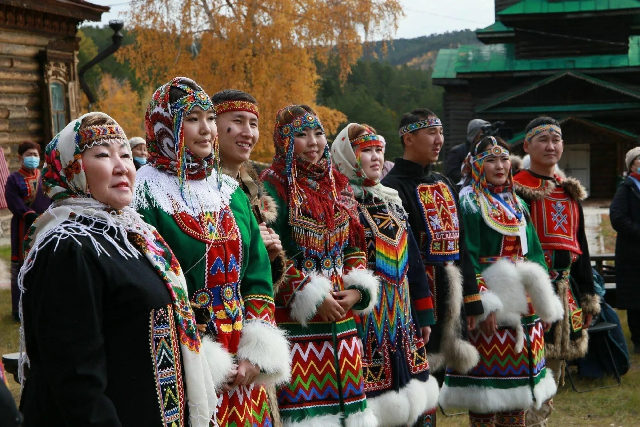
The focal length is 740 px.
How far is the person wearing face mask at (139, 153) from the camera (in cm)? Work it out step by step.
Edges: (132, 137), (139, 168)
Actual span ≈ 30.0 cm
Span in the image = √((139 − 132)² + (168 − 137)²) = 32 px
Distance = focal length × actual span ÷ span in the image = 740 × 30.0 ÷ 32 = 693.8 cm
